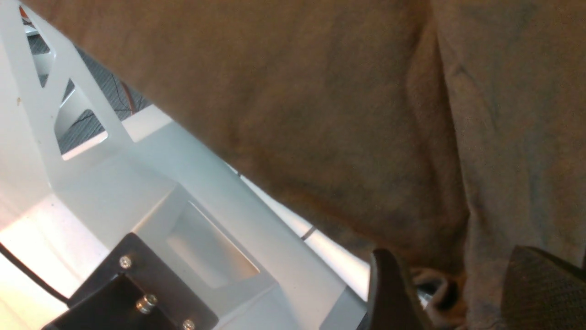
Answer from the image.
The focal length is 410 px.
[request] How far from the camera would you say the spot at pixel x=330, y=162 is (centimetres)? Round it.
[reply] about 21 cm
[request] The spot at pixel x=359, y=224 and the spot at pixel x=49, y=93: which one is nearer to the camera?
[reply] the spot at pixel x=359, y=224
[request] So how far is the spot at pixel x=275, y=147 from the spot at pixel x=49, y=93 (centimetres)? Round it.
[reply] about 22 cm
